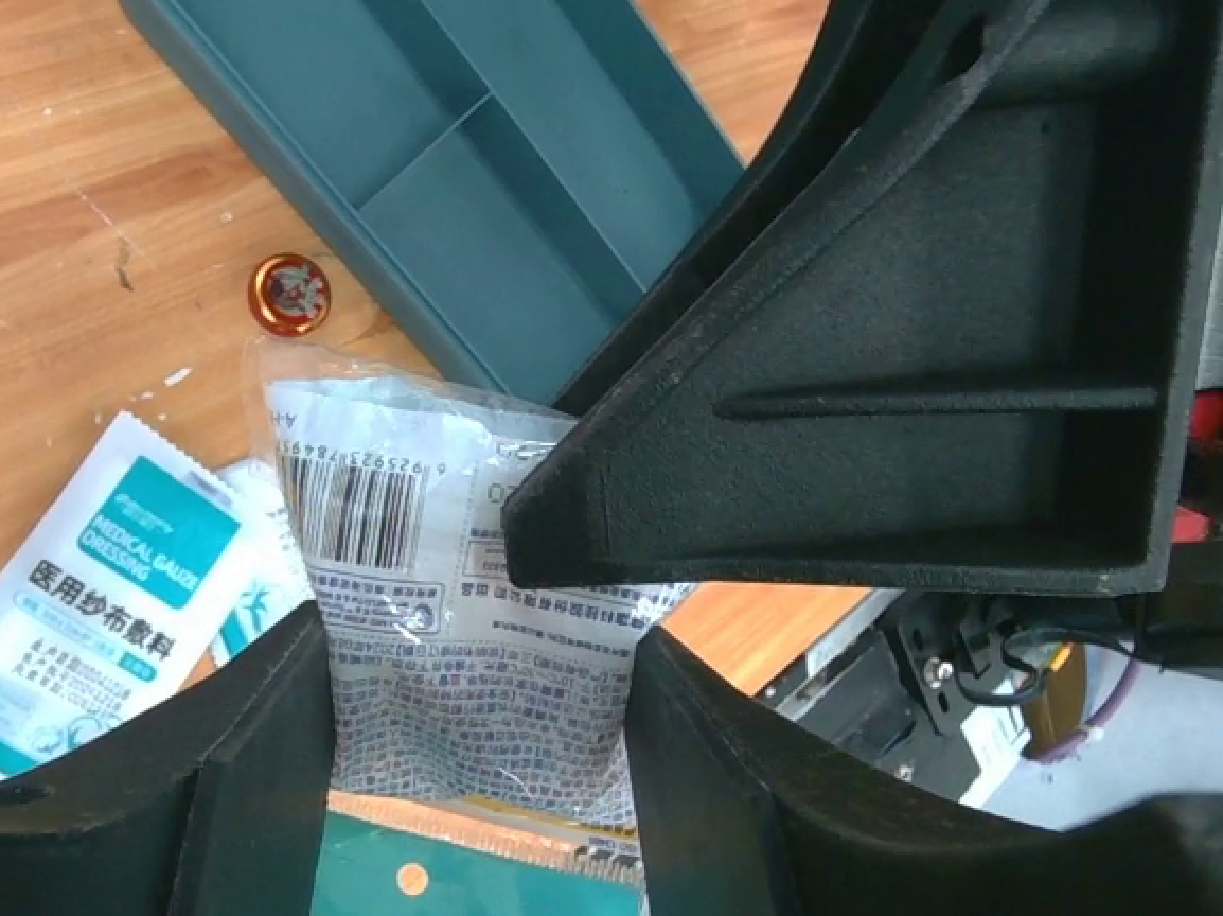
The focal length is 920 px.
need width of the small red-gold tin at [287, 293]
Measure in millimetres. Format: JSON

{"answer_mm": 25}

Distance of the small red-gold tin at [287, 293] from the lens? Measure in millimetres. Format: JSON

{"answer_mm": 288}

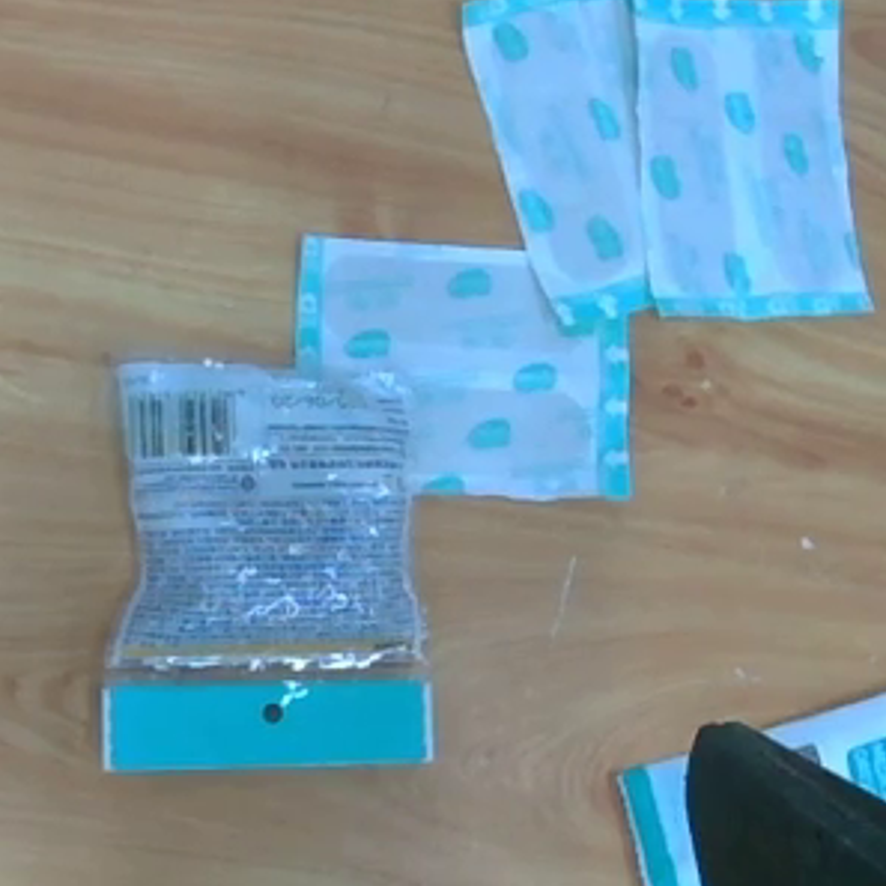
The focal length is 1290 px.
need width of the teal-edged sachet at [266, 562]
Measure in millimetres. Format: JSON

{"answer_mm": 66}

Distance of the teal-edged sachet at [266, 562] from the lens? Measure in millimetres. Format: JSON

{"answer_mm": 304}

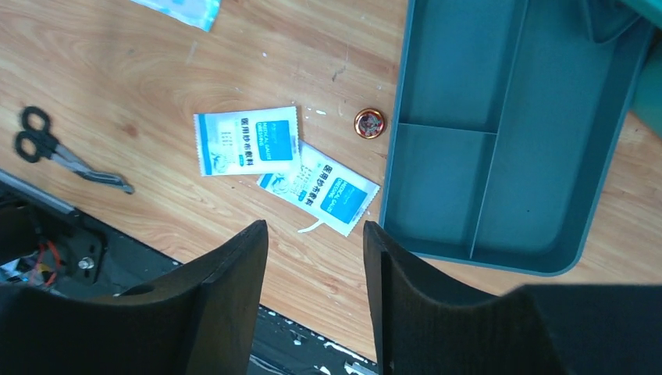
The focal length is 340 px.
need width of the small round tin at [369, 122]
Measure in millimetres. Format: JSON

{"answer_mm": 26}

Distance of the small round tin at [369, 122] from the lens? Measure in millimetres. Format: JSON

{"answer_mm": 282}

